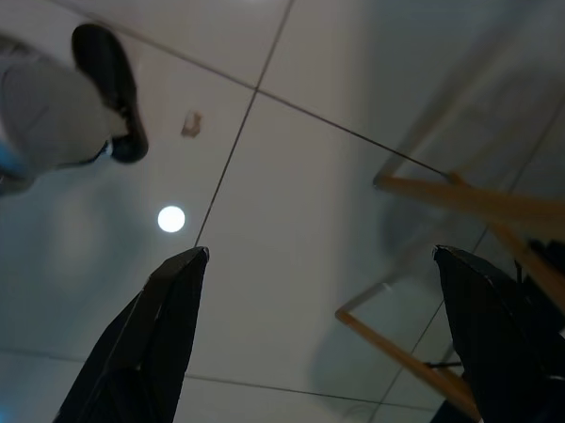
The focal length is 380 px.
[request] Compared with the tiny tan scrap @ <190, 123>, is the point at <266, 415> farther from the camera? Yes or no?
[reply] Yes
